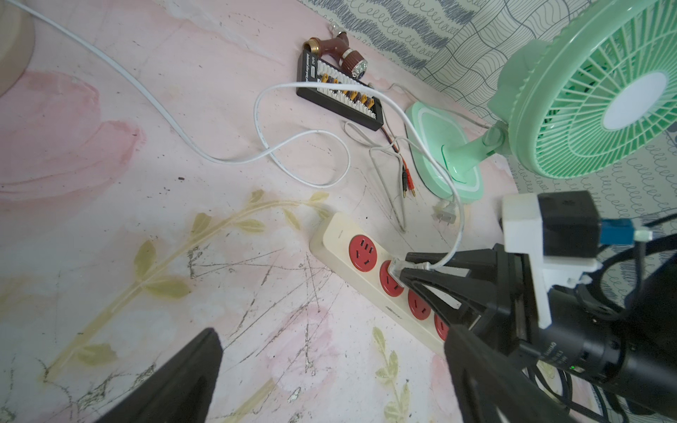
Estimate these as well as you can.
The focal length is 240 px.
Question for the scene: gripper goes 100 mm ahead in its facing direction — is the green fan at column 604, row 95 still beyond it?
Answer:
Yes.
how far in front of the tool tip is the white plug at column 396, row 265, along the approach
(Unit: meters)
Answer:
It's 0.141 m.
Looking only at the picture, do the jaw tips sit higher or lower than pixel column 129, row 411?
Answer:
The jaw tips are higher in the picture.
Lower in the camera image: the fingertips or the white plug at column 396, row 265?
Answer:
In the camera image, the fingertips appear lower than the white plug at column 396, row 265.
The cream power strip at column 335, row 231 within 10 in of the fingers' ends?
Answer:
Yes.
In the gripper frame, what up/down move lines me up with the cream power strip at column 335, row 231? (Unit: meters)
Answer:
Move the gripper 0.046 m down.
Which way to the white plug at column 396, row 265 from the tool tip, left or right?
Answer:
Right, I think.
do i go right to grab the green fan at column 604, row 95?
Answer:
Yes.
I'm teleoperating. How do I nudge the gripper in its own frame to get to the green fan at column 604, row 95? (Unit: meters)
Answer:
In the end effector's own frame, reaching the green fan at column 604, row 95 takes a move of 0.305 m right, 0.071 m up and 0.229 m forward.
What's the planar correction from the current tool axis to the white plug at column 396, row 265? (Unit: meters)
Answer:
The gripper should go 0.068 m right and 0.083 m down.
